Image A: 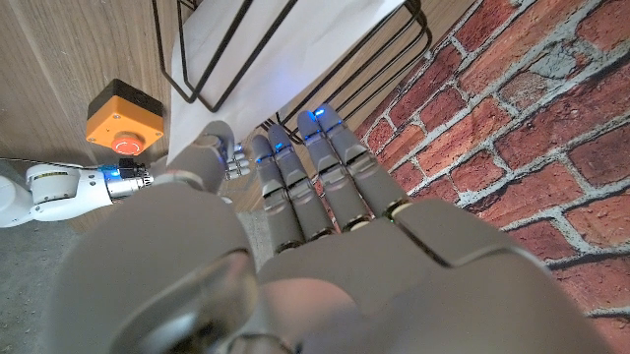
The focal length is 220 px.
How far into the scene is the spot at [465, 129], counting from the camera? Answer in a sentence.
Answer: I'd estimate 43.3 centimeters.
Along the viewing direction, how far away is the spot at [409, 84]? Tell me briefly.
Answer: About 52.4 centimeters.
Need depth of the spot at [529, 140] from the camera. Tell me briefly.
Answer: Approximately 35.6 centimeters.
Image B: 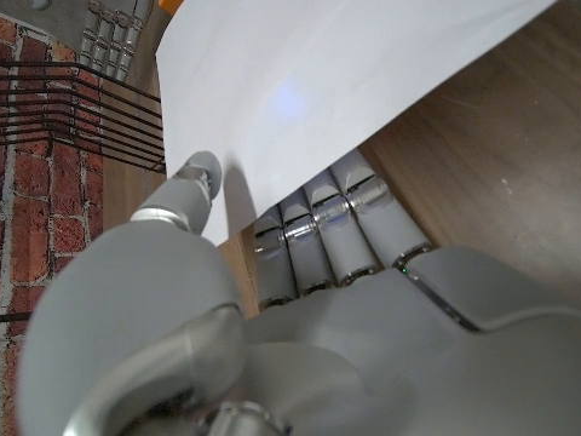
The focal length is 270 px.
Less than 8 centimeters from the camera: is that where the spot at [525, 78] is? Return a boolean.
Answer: false
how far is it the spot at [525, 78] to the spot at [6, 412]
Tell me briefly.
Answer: 71.2 centimeters or so.
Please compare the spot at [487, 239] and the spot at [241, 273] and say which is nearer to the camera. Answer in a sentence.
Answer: That's the spot at [487, 239].
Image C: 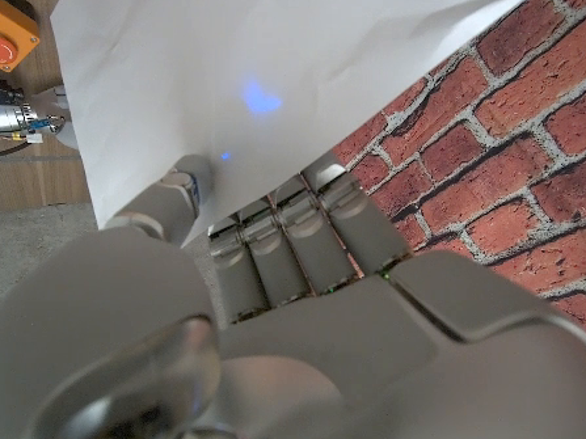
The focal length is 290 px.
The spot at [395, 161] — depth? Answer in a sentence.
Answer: It's roughly 57.5 centimeters from the lens.
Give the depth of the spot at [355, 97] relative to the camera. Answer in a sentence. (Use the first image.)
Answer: I'd say 53.4 centimeters.
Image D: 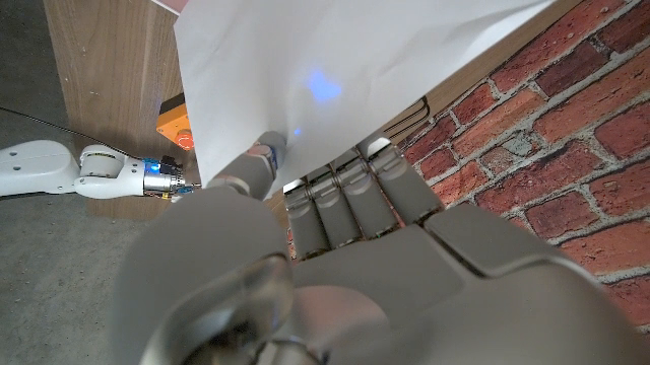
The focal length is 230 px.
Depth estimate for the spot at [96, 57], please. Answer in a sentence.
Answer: It's roughly 33.7 centimeters from the lens.
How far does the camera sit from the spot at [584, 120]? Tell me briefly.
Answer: Close to 40.0 centimeters.
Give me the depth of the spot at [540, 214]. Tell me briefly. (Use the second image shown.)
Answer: Somewhere near 13.4 centimeters.
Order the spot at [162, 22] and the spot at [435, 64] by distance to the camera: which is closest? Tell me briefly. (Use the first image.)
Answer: The spot at [162, 22], it seems.
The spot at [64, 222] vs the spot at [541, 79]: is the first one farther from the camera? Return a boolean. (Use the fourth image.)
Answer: true
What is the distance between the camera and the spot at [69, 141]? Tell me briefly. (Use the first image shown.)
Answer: Close to 36.6 centimeters.
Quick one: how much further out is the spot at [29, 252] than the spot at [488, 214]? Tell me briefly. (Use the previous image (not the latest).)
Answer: Close to 21.6 centimeters.
